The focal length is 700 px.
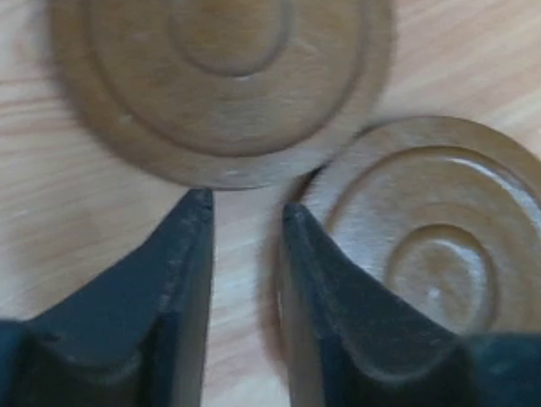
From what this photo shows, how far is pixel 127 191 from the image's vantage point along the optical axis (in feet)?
0.676

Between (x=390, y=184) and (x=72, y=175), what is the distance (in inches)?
3.84

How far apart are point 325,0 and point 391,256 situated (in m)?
0.084

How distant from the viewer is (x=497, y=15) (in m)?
0.247

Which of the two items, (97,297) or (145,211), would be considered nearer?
(97,297)

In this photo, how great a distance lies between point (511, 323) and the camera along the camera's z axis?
230 millimetres

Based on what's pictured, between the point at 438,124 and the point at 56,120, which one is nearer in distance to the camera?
the point at 56,120

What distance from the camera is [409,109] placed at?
0.769ft

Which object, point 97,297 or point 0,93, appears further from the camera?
point 0,93

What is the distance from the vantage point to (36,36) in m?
0.200

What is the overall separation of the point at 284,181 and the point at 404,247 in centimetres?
4.4

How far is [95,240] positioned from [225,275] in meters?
0.040

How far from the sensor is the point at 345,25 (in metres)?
0.221

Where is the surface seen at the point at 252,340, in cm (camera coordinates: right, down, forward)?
(-0.5, 4.0, 21.4)

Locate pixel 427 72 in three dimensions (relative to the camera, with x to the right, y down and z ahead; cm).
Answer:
(5.4, -4.5, 23.7)

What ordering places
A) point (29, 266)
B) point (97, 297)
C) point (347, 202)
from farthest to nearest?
point (347, 202), point (29, 266), point (97, 297)

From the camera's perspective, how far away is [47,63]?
0.659 feet

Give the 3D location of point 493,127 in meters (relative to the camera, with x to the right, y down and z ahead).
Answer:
(0.078, -0.027, 0.243)

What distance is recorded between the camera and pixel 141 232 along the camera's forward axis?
207 mm

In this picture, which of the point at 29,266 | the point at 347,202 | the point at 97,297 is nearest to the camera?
the point at 97,297

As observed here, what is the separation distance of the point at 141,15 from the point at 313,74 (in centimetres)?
5.7

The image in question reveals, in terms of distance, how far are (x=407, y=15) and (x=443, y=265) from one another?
0.279 ft

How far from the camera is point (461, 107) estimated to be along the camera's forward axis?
0.788 ft
